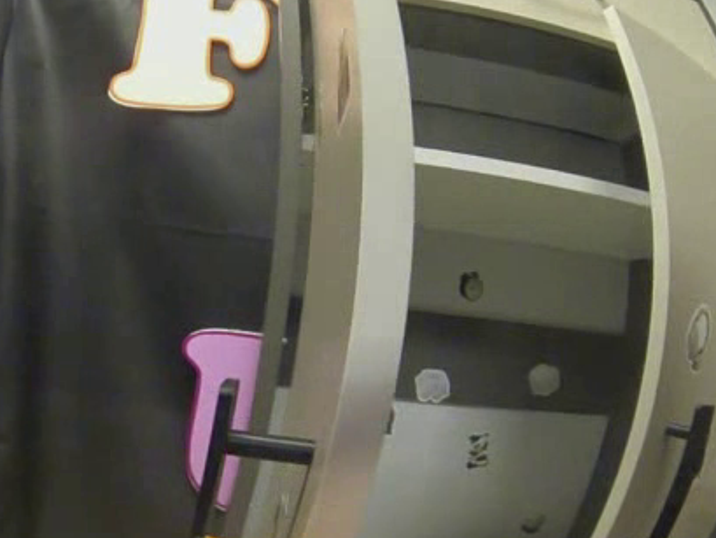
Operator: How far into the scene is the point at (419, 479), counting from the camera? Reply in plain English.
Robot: 0.673 metres from the camera.
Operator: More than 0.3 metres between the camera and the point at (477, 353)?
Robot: yes
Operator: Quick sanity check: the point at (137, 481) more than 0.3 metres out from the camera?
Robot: yes
